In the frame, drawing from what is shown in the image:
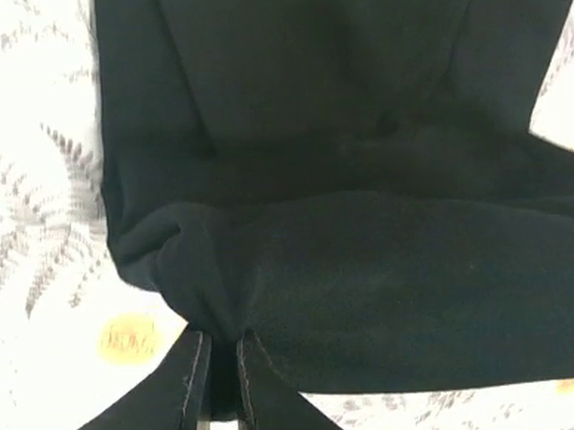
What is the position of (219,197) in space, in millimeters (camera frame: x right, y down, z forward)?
(-29, -7, 245)

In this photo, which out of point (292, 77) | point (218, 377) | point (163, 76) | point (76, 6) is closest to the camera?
point (218, 377)

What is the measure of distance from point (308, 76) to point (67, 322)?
17.1 centimetres

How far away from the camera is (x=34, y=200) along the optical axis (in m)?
0.254

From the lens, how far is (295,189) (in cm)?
25.9

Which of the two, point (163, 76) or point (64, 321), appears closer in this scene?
point (163, 76)

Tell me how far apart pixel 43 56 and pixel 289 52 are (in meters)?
0.105

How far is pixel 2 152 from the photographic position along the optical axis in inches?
9.42

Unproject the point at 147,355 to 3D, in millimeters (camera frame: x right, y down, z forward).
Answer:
(-79, 80, 318)

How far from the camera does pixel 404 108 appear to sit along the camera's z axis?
11.91 inches

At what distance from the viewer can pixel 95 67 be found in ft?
0.793

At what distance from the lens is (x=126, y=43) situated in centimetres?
24.0

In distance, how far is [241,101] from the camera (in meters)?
0.264

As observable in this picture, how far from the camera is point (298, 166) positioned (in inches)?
10.61

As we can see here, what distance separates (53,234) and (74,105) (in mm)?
62

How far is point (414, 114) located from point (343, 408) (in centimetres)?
21.8

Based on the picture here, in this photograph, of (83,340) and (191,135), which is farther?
(83,340)

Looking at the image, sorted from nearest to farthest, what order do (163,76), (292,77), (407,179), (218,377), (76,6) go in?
1. (218,377)
2. (76,6)
3. (163,76)
4. (292,77)
5. (407,179)

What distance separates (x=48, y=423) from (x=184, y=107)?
7.72 inches

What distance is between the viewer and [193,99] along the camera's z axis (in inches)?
10.13

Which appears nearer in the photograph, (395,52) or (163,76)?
(163,76)

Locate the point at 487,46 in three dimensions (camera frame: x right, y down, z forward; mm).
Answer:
(100, -84, 312)

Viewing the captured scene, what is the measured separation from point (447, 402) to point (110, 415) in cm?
42.6
